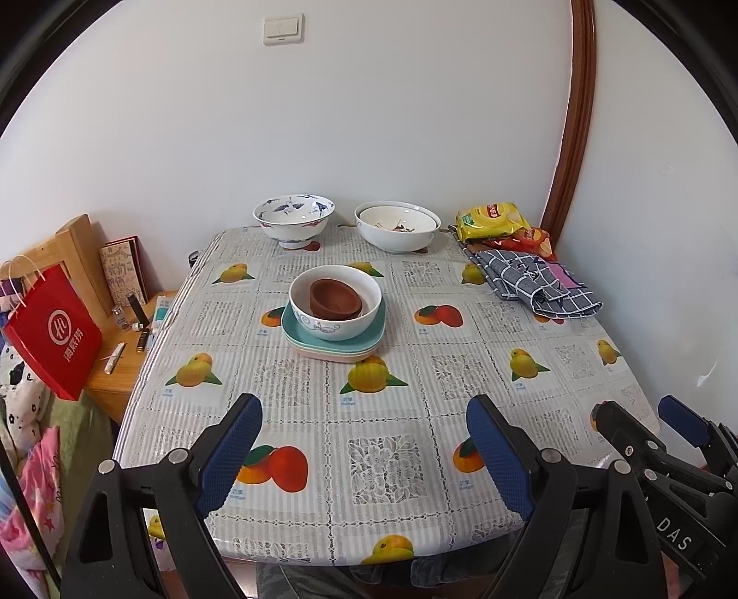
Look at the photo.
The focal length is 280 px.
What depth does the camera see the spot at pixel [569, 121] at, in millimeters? 505mm.
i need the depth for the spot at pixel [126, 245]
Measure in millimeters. 581mm.
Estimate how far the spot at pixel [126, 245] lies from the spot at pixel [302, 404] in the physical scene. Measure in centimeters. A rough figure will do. 73cm.
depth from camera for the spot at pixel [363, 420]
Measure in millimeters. 316mm.
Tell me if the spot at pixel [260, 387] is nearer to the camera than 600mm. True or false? True.
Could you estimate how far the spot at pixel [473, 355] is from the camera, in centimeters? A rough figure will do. 41cm.
